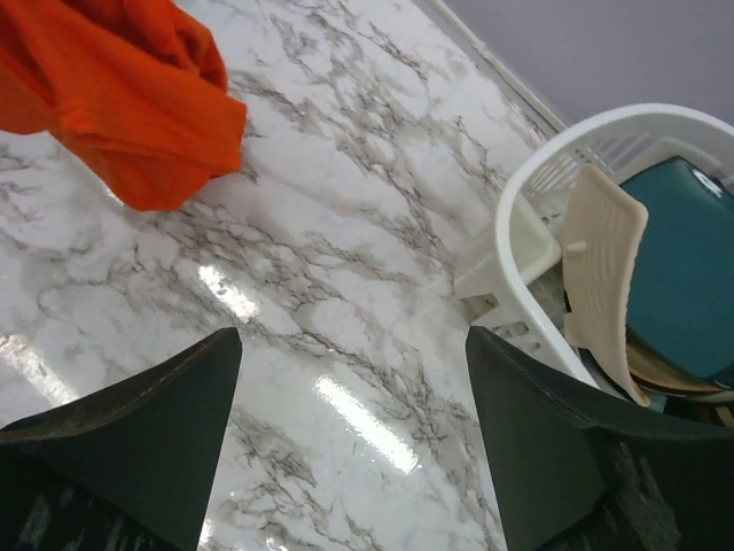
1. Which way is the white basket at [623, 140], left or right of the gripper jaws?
Right.
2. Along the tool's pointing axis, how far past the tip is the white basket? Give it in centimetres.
30.1 cm.
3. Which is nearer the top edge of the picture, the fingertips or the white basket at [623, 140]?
The white basket at [623, 140].
